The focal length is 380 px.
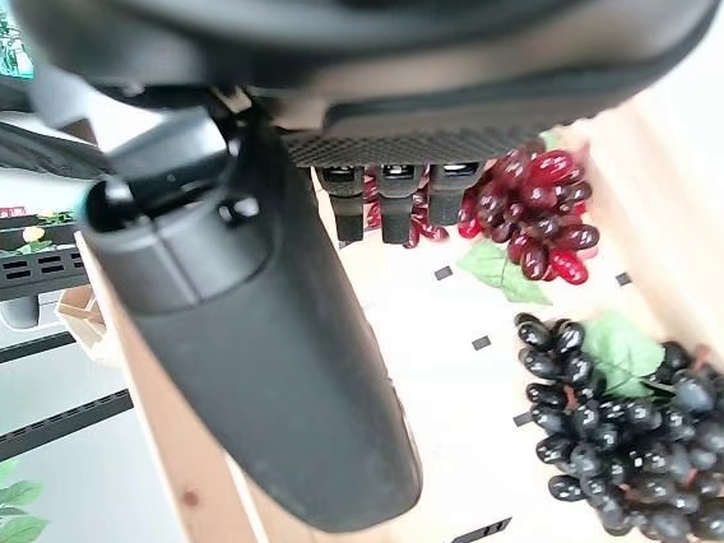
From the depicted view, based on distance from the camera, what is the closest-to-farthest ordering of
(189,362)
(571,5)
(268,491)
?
(571,5) → (189,362) → (268,491)

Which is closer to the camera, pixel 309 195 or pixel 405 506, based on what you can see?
pixel 309 195

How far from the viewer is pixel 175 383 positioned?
6.5cm

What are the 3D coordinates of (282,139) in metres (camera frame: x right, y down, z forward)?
(-0.014, -0.023, 0.066)

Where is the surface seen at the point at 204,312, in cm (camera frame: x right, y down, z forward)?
(-2.3, 0.6, 5.6)

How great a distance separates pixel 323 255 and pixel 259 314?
0.017 m

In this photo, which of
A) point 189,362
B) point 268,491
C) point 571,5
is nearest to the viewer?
point 571,5

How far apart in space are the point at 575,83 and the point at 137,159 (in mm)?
57

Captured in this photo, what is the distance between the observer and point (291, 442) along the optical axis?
7.4cm

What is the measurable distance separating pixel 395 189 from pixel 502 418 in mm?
210

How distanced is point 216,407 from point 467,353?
9.60 inches

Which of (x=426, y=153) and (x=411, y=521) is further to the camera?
(x=411, y=521)

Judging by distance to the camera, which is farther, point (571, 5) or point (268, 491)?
point (268, 491)

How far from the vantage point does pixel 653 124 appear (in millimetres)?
226

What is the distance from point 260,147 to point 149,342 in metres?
0.035

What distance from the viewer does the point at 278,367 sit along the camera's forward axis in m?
0.064

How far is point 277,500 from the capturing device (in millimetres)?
86

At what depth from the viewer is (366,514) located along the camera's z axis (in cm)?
9.3

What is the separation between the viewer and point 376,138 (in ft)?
0.220

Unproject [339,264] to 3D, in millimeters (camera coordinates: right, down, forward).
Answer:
(-5, -1, 76)

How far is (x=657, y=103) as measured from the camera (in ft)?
0.718

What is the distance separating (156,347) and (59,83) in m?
0.038

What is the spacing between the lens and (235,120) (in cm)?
5.3
